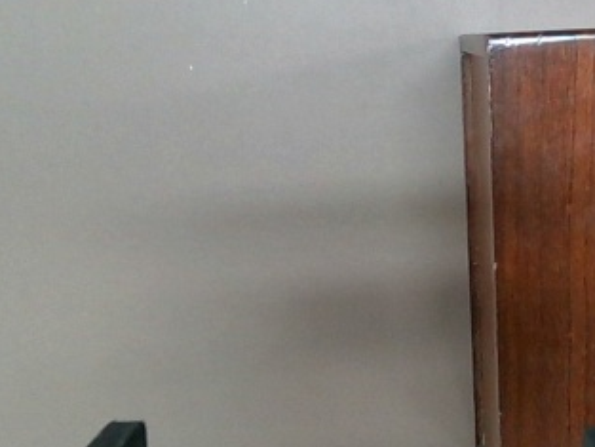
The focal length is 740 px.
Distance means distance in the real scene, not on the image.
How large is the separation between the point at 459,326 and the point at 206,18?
1.007 ft

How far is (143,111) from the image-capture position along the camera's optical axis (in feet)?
1.891

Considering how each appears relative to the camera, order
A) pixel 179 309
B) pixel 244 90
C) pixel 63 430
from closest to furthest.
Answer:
pixel 244 90 < pixel 179 309 < pixel 63 430

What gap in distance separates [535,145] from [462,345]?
0.927 ft

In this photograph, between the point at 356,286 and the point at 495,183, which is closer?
the point at 495,183

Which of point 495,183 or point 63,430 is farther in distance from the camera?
point 63,430

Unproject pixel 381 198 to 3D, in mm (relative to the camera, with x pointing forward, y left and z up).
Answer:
(567, -65, 19)

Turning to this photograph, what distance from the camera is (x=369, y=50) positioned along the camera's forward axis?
0.541 metres

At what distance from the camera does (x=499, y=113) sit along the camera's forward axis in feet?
1.112

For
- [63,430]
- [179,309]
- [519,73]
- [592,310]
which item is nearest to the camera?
[519,73]

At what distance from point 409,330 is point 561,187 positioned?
0.888 feet

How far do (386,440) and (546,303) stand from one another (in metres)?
0.297

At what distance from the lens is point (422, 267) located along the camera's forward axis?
0.576 m

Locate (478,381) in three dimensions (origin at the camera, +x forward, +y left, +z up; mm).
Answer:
(564, -140, -122)

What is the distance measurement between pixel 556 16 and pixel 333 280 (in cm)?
26.5

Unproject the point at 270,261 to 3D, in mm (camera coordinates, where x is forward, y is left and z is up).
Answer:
(591, 19, -29)

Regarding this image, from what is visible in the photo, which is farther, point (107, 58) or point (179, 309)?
point (179, 309)

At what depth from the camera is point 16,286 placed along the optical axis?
24.63 inches

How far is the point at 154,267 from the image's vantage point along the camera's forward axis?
60.6 centimetres

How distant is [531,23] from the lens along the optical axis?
0.520 meters

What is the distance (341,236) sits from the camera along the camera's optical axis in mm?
579

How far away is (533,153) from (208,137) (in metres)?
0.297

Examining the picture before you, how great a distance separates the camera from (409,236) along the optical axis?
57.1 cm
